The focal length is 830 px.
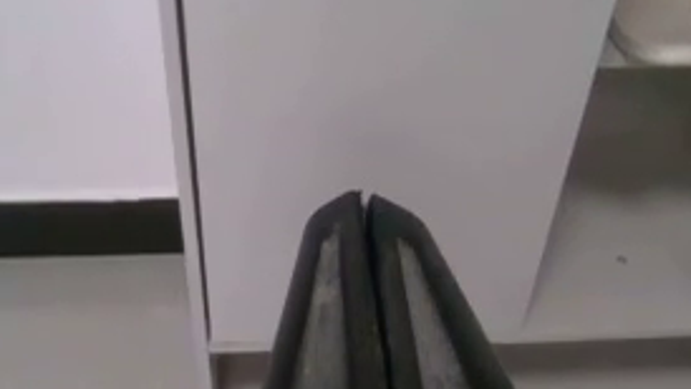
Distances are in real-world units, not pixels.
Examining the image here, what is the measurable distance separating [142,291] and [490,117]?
0.44 m

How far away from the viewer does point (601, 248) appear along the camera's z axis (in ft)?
2.21

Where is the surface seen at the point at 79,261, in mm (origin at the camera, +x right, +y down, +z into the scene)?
(-272, 68, 815)

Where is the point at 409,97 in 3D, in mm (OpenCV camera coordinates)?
(34, -54, 477)

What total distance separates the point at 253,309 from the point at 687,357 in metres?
0.43

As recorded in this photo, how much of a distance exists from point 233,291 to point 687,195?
41.0 cm

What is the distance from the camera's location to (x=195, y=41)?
1.437 feet

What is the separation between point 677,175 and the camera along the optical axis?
74.3cm

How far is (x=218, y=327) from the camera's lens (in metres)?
0.57

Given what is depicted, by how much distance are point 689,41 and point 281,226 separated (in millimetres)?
274

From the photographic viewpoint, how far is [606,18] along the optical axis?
460 millimetres

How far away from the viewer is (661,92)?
790 mm

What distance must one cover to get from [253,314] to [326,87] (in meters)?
0.18

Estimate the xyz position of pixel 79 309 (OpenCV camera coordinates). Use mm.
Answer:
(-259, 110, 771)

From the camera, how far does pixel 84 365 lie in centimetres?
72.4

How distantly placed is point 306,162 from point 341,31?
0.09 meters

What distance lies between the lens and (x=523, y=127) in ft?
1.64

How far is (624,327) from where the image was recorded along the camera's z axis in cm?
61.7
